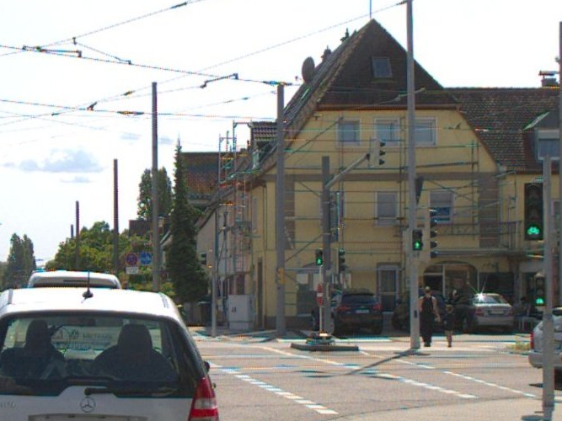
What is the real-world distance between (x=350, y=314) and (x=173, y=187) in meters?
28.5

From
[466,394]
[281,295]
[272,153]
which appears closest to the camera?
[466,394]

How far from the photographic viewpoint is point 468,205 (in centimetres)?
5895

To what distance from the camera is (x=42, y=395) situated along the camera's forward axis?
744 cm

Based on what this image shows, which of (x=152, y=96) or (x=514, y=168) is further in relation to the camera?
(x=152, y=96)

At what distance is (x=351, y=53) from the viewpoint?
59844 mm

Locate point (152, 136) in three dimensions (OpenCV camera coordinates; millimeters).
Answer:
(-5925, -3248, 62854)

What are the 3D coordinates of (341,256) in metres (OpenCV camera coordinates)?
(2.50, 1.86, 58.01)

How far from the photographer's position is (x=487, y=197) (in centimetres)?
5918

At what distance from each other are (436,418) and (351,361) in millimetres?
12651

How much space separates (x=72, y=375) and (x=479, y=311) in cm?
4514

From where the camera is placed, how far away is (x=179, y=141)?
7909 cm

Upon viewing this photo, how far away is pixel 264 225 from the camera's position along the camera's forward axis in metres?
57.8

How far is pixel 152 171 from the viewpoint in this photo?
2472 inches

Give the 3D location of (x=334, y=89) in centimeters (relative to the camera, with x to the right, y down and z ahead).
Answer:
(216, -484, 5863)

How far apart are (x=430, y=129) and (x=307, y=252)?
7.21m

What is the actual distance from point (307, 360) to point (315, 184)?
2795cm

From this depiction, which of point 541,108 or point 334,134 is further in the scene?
point 541,108

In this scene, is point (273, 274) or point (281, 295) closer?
point (281, 295)

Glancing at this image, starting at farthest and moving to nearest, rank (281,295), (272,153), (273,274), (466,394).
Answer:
1. (272,153)
2. (273,274)
3. (281,295)
4. (466,394)

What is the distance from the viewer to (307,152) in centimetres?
5805

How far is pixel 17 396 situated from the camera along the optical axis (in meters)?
7.48

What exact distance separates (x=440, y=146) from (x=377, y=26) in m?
6.00
